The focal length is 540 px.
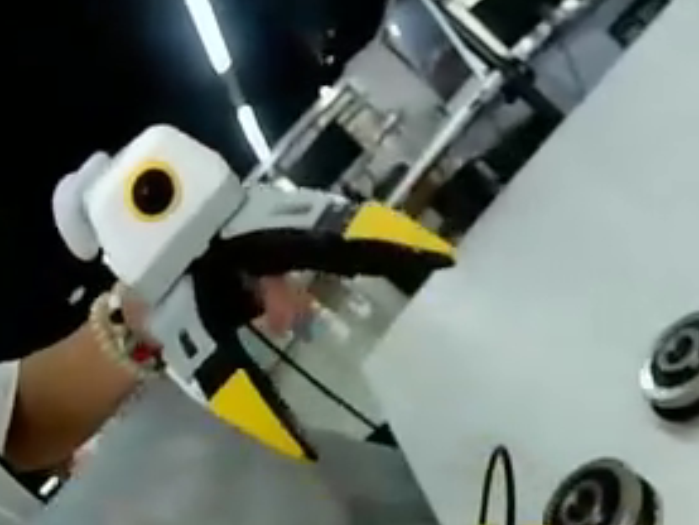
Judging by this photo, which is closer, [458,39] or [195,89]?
[458,39]

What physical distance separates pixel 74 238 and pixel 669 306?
0.294m

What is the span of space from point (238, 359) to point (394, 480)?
18.6 centimetres

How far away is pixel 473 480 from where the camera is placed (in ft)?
0.861

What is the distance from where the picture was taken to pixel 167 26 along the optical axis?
3.137 m

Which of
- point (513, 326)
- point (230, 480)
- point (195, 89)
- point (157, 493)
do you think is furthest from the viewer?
point (195, 89)

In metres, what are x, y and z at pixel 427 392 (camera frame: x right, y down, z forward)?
(0.059, 0.102, 0.409)

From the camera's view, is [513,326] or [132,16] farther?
[132,16]

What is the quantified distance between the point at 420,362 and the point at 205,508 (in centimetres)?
25.8

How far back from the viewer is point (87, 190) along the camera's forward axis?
0.812 feet

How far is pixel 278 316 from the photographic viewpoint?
0.280 meters

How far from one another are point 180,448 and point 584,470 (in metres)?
0.253

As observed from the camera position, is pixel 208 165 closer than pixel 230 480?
Yes

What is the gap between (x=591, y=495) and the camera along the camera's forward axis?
153 mm

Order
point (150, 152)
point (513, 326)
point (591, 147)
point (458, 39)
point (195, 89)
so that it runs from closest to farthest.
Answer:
point (150, 152)
point (513, 326)
point (591, 147)
point (458, 39)
point (195, 89)

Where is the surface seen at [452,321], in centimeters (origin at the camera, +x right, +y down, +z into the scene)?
(9.3, 5.4, 47.8)

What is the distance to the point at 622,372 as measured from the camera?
0.216m

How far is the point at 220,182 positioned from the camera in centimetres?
26.0

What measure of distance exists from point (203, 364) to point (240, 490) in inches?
4.45

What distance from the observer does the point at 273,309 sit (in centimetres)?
28.0

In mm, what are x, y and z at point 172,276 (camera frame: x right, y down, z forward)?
(-90, 7, 260)

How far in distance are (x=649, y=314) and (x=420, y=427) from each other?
199 millimetres

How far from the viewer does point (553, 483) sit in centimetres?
20.5
